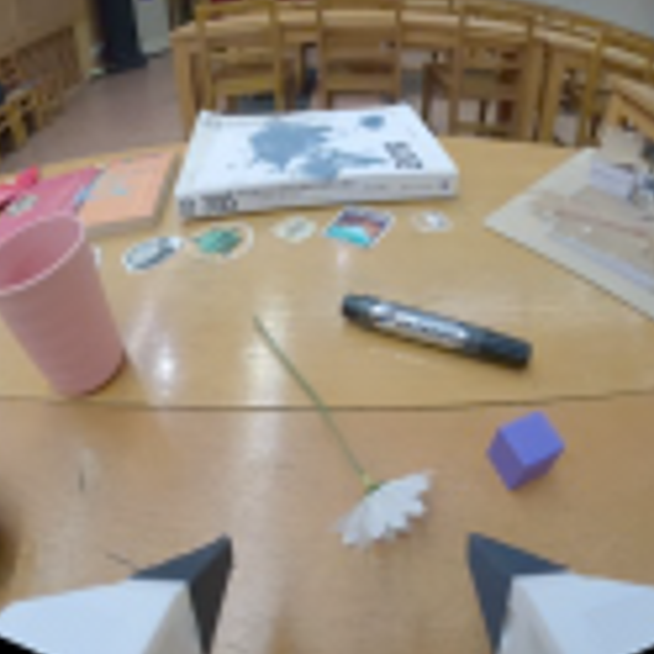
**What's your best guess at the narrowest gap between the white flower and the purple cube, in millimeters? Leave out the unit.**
44

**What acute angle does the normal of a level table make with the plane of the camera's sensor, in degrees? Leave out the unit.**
45

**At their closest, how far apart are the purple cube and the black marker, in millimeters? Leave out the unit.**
53

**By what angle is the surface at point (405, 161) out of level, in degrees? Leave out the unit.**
3

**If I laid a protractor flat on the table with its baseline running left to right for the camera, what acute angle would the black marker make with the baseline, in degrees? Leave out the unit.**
25

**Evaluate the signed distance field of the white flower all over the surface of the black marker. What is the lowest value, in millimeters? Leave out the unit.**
100

